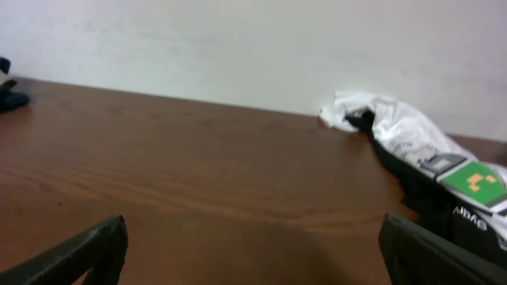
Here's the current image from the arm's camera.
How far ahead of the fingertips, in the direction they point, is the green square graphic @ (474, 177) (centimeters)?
around 19.5 centimeters
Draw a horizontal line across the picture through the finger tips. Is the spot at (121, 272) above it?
no
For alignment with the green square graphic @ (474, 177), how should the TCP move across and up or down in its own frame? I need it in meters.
0.272 meters to the right; 0.099 meters down
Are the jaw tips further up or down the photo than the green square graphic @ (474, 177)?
down
